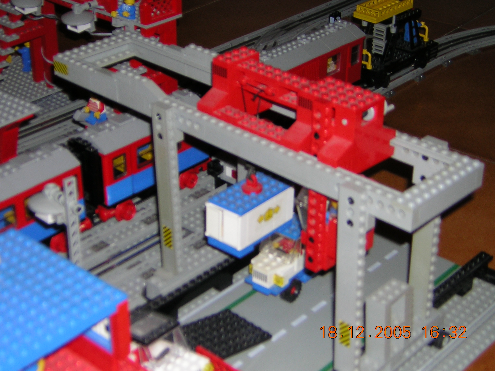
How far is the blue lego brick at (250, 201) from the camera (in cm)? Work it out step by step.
Edge pixels: (208, 201), (289, 186)
Real size ≈ 6.3 cm
Size in pixels = sqrt((289 - 208)^2 + (201 - 186)^2) = 82 px
Focal length ≈ 940 px
Distance = focal length * real size / size in pixels = 940 * 6.3 / 82 = 72.2 cm
